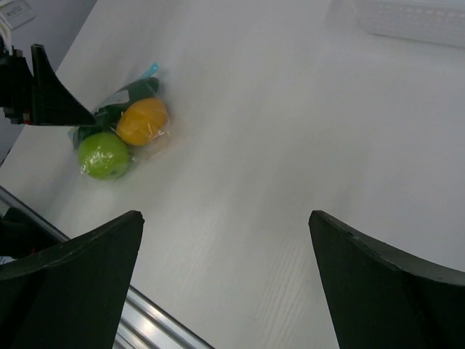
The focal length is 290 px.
If a printed copy of the photo were rotated by 180 degrees twice, where would the orange fruit at 141,123 be, left or right?
Left
Turning the picture 90 degrees anticlockwise into portrait, which half would hold the lime-green ball, the top or bottom?
Bottom
